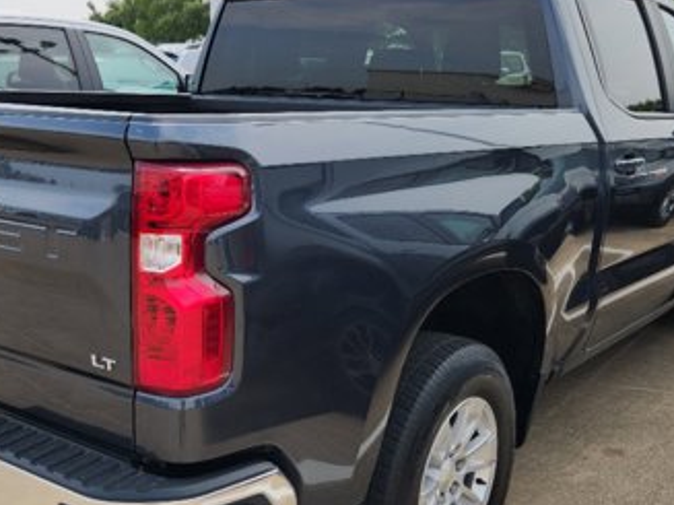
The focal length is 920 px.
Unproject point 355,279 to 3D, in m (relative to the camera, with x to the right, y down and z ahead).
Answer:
(0.04, 0.06, 2.14)

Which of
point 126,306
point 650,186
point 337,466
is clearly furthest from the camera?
point 650,186

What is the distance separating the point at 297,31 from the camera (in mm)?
3856

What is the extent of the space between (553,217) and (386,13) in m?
1.12

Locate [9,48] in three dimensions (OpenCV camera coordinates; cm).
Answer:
(-214, -133, 593)

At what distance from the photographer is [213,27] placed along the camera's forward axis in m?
4.21

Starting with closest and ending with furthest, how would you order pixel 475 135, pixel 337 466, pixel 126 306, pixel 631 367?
pixel 126 306, pixel 337 466, pixel 475 135, pixel 631 367

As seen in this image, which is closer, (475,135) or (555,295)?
(475,135)

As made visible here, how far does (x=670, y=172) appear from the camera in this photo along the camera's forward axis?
4000 millimetres

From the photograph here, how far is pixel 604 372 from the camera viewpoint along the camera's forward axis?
16.6ft

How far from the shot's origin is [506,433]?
115 inches

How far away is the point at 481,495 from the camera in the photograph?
113 inches

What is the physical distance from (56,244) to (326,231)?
1.93 ft

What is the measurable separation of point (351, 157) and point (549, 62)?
143 cm

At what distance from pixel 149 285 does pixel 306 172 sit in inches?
17.3

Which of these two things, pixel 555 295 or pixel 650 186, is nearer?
pixel 555 295

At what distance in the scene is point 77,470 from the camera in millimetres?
1897

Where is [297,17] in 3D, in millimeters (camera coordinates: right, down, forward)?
(-166, -974, 3863)

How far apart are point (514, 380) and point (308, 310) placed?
142 centimetres

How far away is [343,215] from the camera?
2120 millimetres

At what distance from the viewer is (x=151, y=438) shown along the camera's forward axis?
1.87 metres

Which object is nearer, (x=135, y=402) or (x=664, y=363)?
(x=135, y=402)

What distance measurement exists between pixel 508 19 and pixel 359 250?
160 centimetres
